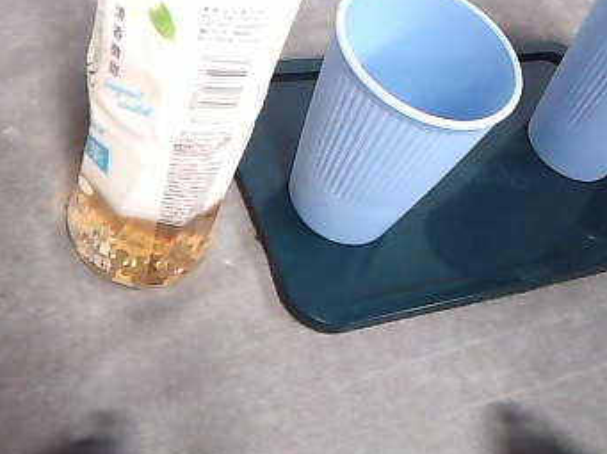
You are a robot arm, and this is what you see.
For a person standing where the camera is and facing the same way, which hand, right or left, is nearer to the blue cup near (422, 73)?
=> Right.
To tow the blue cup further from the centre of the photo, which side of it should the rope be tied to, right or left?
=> Right.
